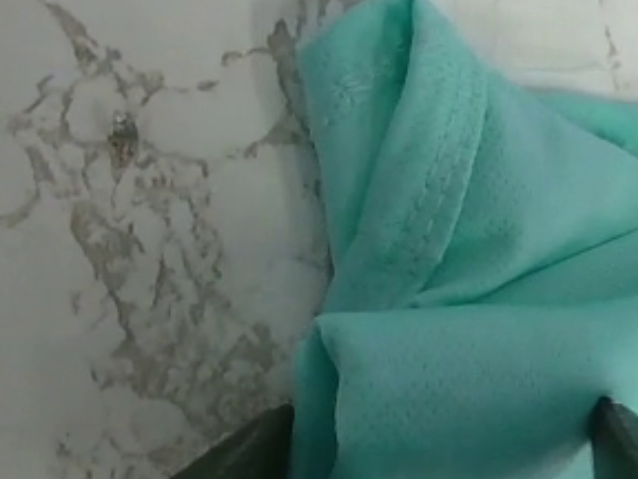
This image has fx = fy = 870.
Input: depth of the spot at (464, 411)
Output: 13.5 centimeters.
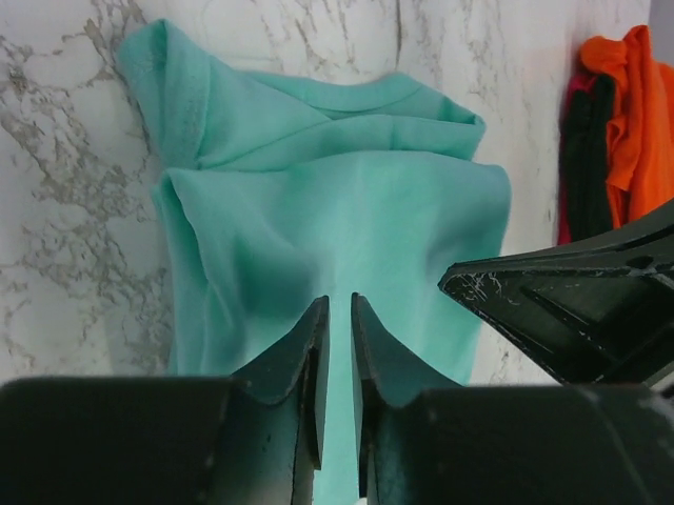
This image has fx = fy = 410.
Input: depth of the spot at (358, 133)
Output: 20.7 centimeters.
